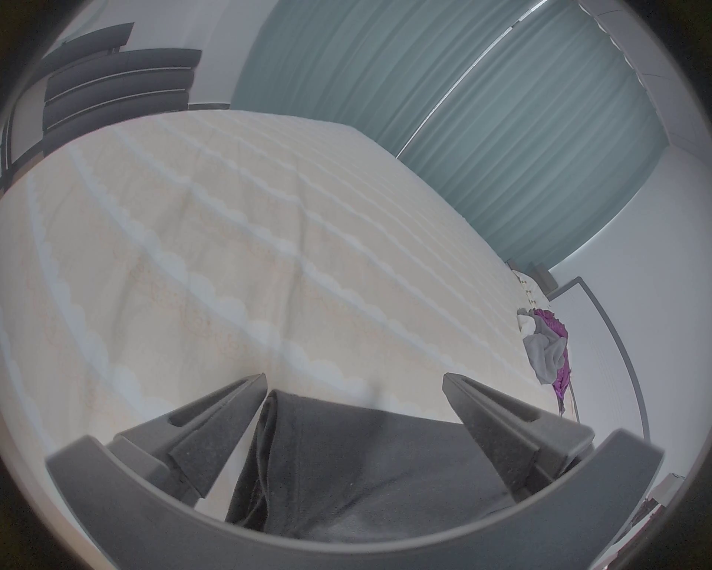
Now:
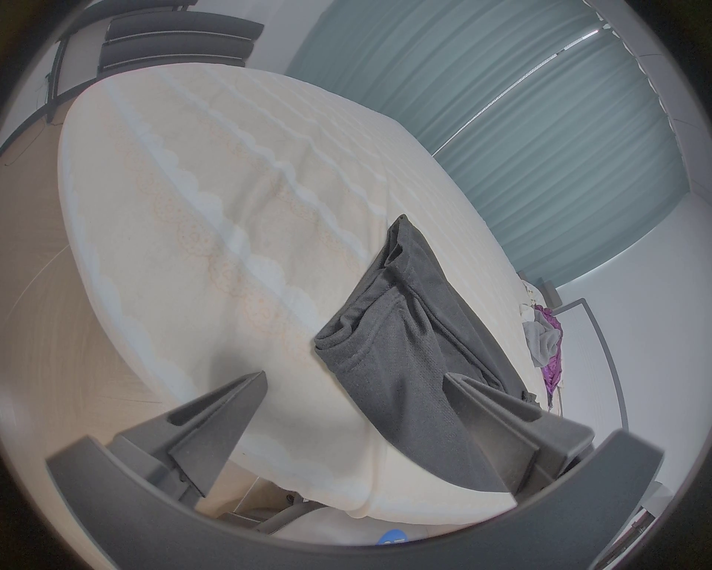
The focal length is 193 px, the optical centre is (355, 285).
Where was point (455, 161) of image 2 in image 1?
[423, 157]
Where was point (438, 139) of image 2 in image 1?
[400, 138]
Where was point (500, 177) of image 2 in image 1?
[473, 166]
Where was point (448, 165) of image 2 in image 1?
[416, 164]
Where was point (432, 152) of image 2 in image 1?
[395, 153]
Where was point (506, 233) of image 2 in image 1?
[490, 223]
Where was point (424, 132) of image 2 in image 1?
[385, 132]
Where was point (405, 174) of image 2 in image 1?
[346, 207]
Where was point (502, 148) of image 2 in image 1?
[471, 135]
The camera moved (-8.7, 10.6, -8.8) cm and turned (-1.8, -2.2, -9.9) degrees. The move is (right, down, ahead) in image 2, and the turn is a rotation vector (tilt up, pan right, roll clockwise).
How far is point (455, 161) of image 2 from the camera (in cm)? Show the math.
In image 1: (423, 157)
Lens distortion: too large to triangulate
Estimated depth ≈ 122.9 cm
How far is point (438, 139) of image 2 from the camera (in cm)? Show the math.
In image 1: (400, 138)
Lens distortion: too large to triangulate
Estimated depth ≈ 118.7 cm
